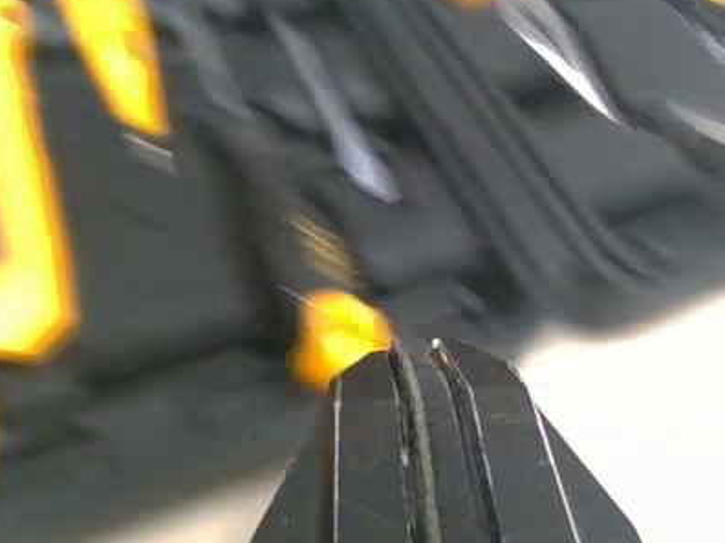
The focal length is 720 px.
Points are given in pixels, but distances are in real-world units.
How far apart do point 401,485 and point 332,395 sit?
0.01m

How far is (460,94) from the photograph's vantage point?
0.21m

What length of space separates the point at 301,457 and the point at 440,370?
0.77 inches

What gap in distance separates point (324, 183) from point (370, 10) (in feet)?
0.24

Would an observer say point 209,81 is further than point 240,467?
Yes

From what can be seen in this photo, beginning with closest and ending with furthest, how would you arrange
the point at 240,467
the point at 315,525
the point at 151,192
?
the point at 315,525, the point at 240,467, the point at 151,192

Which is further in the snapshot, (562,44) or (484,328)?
(562,44)

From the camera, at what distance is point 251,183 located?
0.20 m

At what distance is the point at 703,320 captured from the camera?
0.631 ft

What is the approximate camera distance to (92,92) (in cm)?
20.9

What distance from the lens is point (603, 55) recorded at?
8.96 inches

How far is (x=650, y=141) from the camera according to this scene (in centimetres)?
21.4

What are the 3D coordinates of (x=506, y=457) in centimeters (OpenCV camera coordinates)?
(1.3, 1.7, 6.6)

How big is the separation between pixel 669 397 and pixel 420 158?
0.09 metres

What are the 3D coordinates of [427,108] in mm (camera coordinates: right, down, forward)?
(19, -47, 212)

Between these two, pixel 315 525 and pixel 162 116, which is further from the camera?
pixel 162 116

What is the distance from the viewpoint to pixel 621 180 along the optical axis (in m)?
0.20

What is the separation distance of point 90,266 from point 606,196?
13.6 centimetres

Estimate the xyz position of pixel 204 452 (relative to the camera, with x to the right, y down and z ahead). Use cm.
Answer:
(-3.3, 3.8, 15.0)

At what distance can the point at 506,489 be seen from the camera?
0.208ft

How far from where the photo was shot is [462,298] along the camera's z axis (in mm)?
182

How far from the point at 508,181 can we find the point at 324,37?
81mm

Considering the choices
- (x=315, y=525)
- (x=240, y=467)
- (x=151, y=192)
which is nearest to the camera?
(x=315, y=525)
